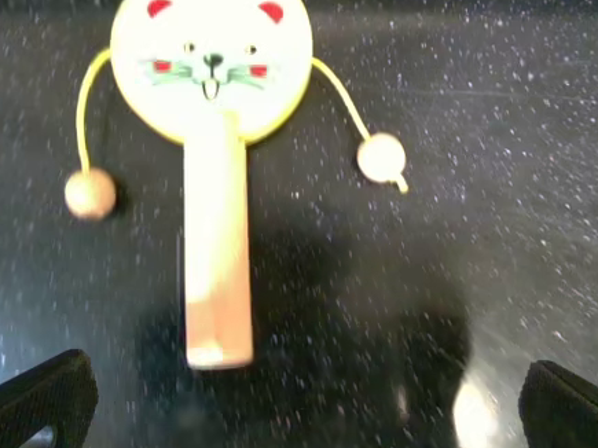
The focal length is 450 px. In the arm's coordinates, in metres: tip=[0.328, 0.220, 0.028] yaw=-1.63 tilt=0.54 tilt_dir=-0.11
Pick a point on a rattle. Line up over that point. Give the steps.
Rattle: at (215, 166)
Going straight down, the gripper lands at: (307, 344)
Error right in the picture ≈ -0.022 m
Error up in the picture ≈ 0.043 m
Picture right, in the arm's axes = (cos(yaw), sin(yaw)) = (cos(-1.63), sin(-1.63)) = (-0.059, -0.998)
Picture up, in the arm's axes = (-sin(yaw), cos(yaw)) = (0.998, -0.059)
Move = error right · picture right + error up · picture up = -0.022 · (-0.059, -0.998) + 0.043 · (0.998, -0.059) = (0.044, 0.019) m
Goal = tip + move = (0.328, 0.220) + (0.044, 0.019) = (0.372, 0.239) m
Distance to move = √(0.044² + 0.019²) = 0.048 m
Lined up to begin with (within 0.02 m)? 0.048 ≥ 0.02, so no
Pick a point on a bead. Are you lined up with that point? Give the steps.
Bead: at (91, 193)
Going straight down, the gripper lands at: (307, 344)
Error right in the picture ≈ -0.053 m
Error up in the picture ≈ 0.038 m
Picture right, in the arm's axes = (cos(yaw), sin(yaw)) = (cos(-1.63), sin(-1.63)) = (-0.059, -0.998)
Picture up, in the arm's axes = (-sin(yaw), cos(yaw)) = (0.998, -0.059)
Move = error right · picture right + error up · picture up = -0.053 · (-0.059, -0.998) + 0.038 · (0.998, -0.059) = (0.041, 0.051) m
Goal = tip + move = (0.328, 0.220) + (0.041, 0.051) = (0.369, 0.271) m
Distance to move = √(0.041² + 0.051²) = 0.065 m
Lined up (within 0.02 m)? 0.065 ≥ 0.02, so no
